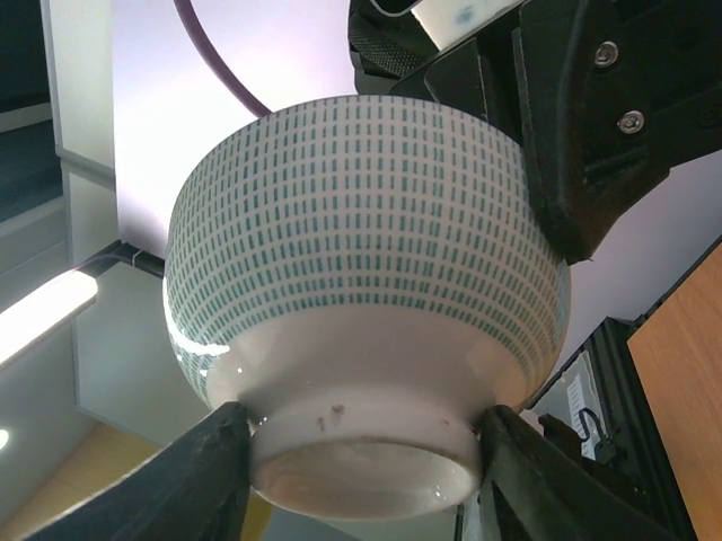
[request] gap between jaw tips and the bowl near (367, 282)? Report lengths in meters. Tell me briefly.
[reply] Straight-line range from the fingertips to the bowl near (367, 282): 0.036 meters.
